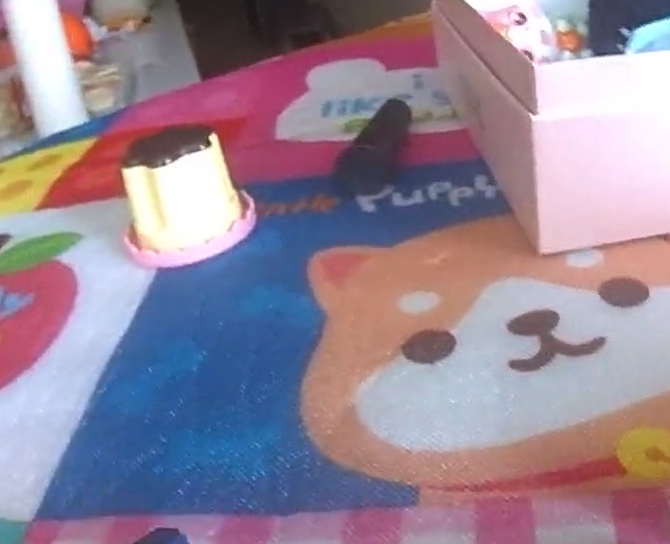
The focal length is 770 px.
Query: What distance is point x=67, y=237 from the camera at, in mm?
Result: 347
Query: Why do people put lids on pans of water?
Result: To make it boil faster
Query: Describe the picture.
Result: A toy shaped like a caramel pudding, a black cylindrical object and an open pink box sit on a colourful cloth printed with a cartoon puppy.
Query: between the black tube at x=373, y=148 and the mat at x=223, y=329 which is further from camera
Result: black tube
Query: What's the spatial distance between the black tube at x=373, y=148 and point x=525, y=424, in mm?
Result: 162
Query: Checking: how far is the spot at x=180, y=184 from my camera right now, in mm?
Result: 295
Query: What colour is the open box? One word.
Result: Pink
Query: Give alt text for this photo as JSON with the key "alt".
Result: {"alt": "Pudding-shaped toy, black cylinder and pink box on a bright cloth with a cartoon dog face"}
